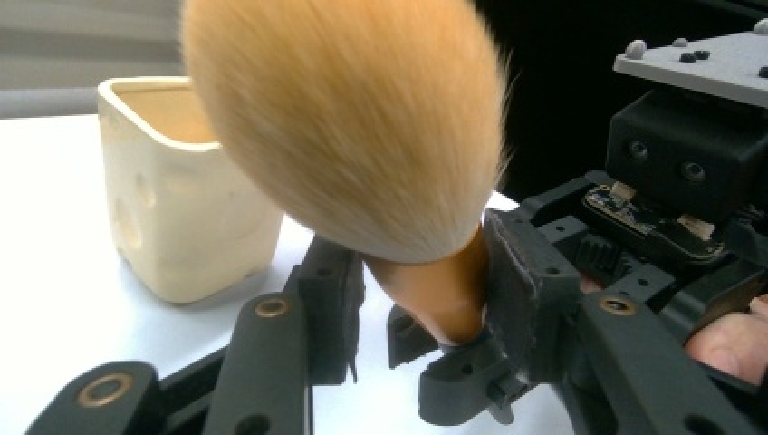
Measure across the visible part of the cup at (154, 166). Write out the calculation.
Real size ≈ 13.1 cm
Edge pixels: (98, 85), (237, 284)
Apparent size = √((237 − 98)² + (284 − 85)²) = 243 px
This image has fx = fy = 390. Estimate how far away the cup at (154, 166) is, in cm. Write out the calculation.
Distance from the camera = focal length × real size / apparent size = 390 × 13.1 / 243 = 21.0 cm
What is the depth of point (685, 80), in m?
0.126
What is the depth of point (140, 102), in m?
0.217
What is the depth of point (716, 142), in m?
0.123
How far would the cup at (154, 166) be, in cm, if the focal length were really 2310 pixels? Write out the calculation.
Distance from the camera = focal length × real size / apparent size = 2310 × 13.1 / 243 = 124.5 cm
